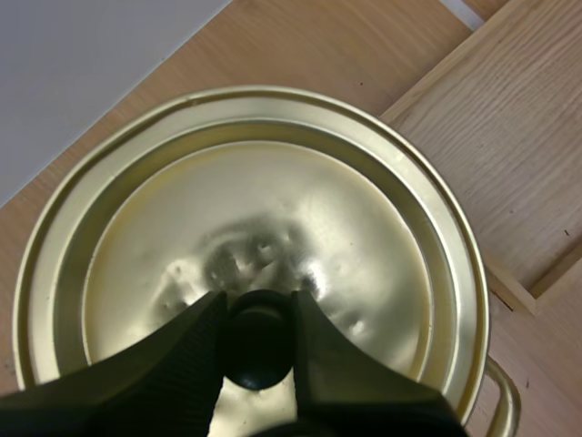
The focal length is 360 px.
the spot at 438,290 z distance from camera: 13.8 cm
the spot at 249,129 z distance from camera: 13.7 cm
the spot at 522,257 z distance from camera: 23.6 cm
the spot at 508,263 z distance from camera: 23.6 cm
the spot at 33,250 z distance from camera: 12.8 cm
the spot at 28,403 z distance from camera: 5.8 cm
